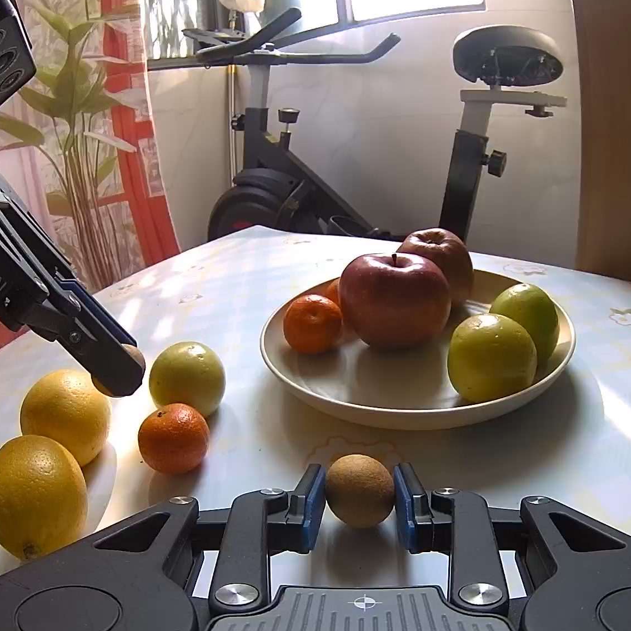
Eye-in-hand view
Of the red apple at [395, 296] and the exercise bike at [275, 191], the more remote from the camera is the exercise bike.
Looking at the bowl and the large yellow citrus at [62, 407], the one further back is the bowl.
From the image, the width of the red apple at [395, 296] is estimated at 0.064 m.
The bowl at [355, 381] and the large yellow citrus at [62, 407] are 0.168 m apart.
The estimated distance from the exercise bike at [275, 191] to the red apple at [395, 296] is 0.897 m.
